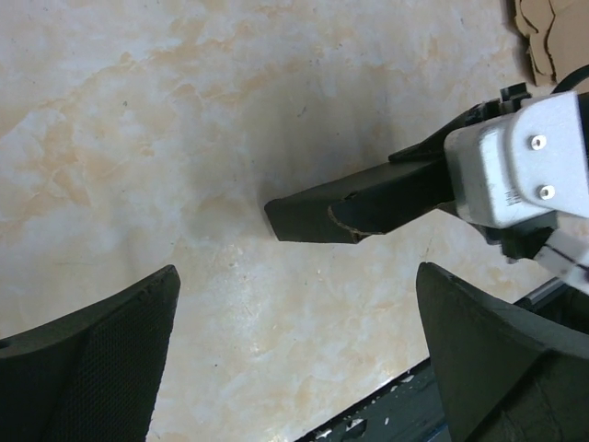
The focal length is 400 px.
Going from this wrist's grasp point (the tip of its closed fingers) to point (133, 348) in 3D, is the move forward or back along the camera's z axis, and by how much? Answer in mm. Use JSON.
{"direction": "back", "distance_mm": 44}

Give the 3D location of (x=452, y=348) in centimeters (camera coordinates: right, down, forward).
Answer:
(4.5, 3.6, 11.2)

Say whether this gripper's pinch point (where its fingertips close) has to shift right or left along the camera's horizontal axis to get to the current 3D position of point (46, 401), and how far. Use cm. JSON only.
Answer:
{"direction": "left", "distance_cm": 4.5}

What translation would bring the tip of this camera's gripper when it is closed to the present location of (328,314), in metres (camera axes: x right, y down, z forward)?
(0.023, 0.051, 0.151)

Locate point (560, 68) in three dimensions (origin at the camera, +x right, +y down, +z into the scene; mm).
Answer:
(326, -187, 479)

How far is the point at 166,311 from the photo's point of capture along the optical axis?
0.425 ft

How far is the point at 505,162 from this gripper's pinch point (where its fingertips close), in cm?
9.0

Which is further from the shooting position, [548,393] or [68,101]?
[68,101]

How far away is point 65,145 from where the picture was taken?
20.9cm

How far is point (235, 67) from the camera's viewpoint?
0.260m

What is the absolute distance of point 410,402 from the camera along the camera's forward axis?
13.56 inches

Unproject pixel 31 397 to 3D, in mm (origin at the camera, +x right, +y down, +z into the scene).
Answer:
(-43, 29, 66)

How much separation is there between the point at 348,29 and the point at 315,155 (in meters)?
0.107

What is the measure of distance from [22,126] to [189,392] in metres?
0.174

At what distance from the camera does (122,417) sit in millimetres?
100

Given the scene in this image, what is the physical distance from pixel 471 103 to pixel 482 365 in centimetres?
36.5

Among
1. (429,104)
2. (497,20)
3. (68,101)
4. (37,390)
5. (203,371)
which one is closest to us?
(37,390)

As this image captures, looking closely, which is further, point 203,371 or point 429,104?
point 429,104

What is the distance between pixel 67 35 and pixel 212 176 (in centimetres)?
10.6

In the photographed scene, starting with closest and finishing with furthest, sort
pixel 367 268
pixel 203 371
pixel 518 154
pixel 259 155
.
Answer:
pixel 518 154, pixel 203 371, pixel 259 155, pixel 367 268

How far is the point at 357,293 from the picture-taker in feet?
1.035

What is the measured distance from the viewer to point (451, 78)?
37.9 centimetres

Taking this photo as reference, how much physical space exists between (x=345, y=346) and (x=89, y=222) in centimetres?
20.2

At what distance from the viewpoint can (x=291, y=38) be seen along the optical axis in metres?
0.283

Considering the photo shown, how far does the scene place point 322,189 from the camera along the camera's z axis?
257 millimetres

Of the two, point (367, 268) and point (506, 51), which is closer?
point (367, 268)

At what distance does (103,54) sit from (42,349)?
197 millimetres
